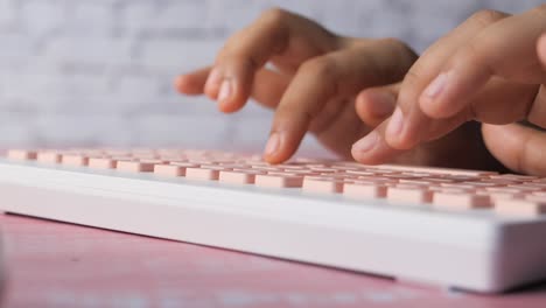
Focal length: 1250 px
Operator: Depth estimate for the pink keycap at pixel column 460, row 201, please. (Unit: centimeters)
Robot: 37.0 centimeters
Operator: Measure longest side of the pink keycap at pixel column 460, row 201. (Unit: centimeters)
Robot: 1.7 centimeters
